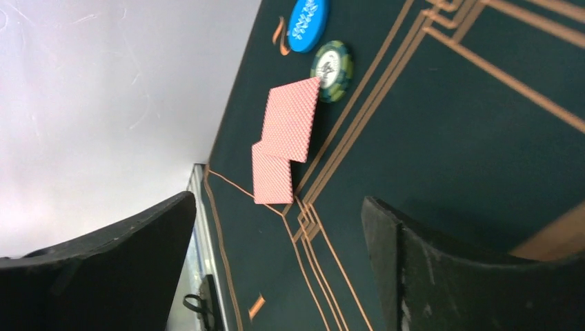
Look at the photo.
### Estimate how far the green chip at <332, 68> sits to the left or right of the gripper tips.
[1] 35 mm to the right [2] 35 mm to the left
1

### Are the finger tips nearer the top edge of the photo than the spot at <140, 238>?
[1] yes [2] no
1

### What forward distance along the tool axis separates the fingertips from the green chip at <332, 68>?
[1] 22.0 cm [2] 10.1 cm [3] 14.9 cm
2

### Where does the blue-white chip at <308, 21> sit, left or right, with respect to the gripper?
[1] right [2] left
1

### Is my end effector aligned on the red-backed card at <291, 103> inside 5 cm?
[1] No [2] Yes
2

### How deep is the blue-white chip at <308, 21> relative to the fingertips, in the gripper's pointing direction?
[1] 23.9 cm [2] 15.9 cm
2

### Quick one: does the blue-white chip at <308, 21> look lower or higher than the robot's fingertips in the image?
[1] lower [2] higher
2

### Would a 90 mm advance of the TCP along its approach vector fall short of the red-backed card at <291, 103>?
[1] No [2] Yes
2

